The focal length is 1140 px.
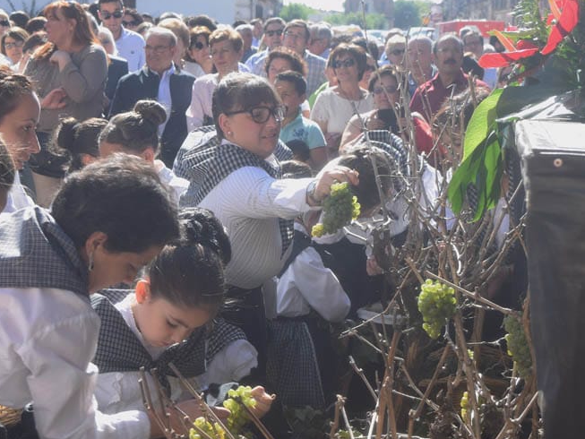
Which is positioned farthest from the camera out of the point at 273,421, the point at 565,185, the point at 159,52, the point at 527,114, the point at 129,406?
the point at 159,52

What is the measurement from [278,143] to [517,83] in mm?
2850

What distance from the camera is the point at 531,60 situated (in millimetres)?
2211

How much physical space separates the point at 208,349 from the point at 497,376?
131 cm

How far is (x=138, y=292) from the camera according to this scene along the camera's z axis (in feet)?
11.1

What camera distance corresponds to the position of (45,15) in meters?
7.20

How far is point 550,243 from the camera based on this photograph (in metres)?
1.25

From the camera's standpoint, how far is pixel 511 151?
6.39 feet

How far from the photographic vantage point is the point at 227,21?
121 ft

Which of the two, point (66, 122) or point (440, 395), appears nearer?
point (440, 395)

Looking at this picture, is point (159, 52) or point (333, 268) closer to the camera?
point (333, 268)

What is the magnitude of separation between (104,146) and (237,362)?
4.63 ft

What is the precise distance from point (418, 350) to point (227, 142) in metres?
1.17

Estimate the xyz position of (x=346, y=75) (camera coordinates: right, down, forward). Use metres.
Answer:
(0.35, -0.93, 7.56)

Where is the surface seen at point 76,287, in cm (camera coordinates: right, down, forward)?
(-52, 16, 273)

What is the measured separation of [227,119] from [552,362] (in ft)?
10.8

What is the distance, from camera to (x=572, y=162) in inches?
48.0

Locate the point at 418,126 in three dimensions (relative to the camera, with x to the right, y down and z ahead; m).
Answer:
(0.70, -0.51, 6.50)

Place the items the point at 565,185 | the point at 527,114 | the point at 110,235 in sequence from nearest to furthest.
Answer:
the point at 565,185, the point at 527,114, the point at 110,235

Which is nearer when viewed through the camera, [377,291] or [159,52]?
[377,291]

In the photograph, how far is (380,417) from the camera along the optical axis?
7.29ft

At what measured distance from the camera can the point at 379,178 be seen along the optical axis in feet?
14.3

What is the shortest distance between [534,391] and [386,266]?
1845 millimetres
